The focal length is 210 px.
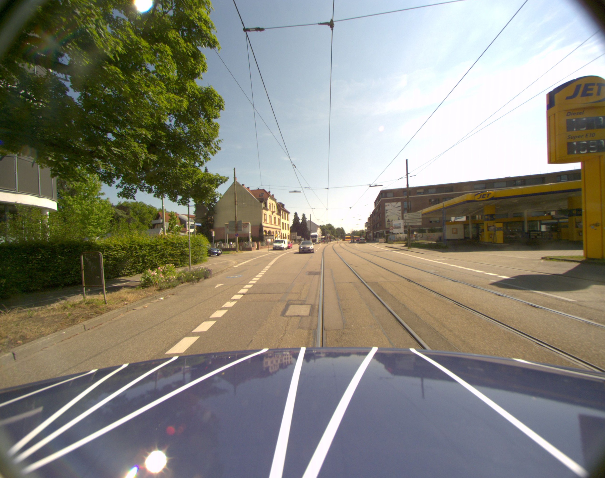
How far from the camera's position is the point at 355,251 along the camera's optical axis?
25.6 m

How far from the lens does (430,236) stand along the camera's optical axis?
4547 cm

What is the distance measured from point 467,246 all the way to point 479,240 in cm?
876

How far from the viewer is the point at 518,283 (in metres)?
6.85

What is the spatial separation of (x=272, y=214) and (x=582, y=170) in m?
50.4

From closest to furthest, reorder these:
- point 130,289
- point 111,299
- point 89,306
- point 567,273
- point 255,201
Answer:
point 89,306
point 111,299
point 130,289
point 567,273
point 255,201

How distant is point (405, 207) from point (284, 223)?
40.0 metres

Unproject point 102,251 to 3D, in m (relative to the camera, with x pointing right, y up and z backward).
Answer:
(-8.15, -0.41, -8.62)

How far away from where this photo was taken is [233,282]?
29.0 feet

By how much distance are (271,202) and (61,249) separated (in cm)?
4913

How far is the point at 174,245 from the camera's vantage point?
12363 millimetres

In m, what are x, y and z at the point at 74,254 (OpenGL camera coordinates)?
(-8.22, -0.47, -7.61)

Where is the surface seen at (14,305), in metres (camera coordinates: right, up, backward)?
(-8.31, -1.83, -6.10)

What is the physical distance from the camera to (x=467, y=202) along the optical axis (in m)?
21.8

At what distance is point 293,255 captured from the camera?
21.9m

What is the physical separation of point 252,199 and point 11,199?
38763mm

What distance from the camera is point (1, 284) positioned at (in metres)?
5.98

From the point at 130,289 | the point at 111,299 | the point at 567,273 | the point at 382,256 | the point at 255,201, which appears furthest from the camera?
the point at 255,201

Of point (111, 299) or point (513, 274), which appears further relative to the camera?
point (513, 274)

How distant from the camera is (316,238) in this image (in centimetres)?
7135

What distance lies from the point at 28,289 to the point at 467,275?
14.9 metres

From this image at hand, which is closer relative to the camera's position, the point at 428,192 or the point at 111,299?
the point at 111,299

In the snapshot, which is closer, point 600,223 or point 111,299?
point 111,299
